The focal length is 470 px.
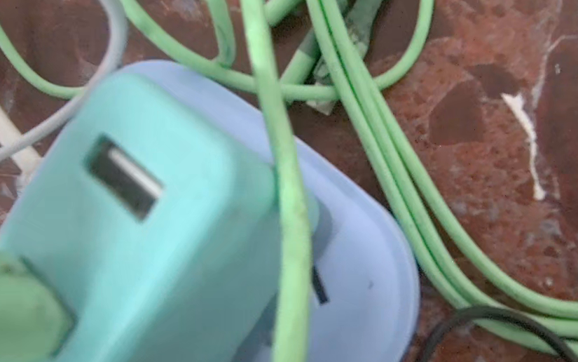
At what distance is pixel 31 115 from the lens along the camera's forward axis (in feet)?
0.549

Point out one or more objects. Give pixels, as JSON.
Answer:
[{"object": "green cable", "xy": [290, 280]}]

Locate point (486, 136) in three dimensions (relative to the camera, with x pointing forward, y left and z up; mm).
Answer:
(122, -52, 11)

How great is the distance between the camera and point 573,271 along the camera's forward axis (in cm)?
11.1

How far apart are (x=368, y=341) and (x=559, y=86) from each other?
0.078m

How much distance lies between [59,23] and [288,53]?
0.084 meters

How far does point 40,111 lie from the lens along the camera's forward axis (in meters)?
0.166

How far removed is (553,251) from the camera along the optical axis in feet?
0.371

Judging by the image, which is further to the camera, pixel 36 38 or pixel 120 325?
pixel 36 38

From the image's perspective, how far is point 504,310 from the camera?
0.111 metres

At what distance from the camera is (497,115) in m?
0.122

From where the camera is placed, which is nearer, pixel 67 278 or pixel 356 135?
pixel 67 278

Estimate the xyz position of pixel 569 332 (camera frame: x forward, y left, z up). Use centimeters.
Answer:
(10.7, -6.6, -3.3)

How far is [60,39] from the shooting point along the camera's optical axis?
16.8cm

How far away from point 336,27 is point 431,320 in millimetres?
76

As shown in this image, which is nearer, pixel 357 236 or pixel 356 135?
pixel 357 236

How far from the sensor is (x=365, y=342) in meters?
0.096
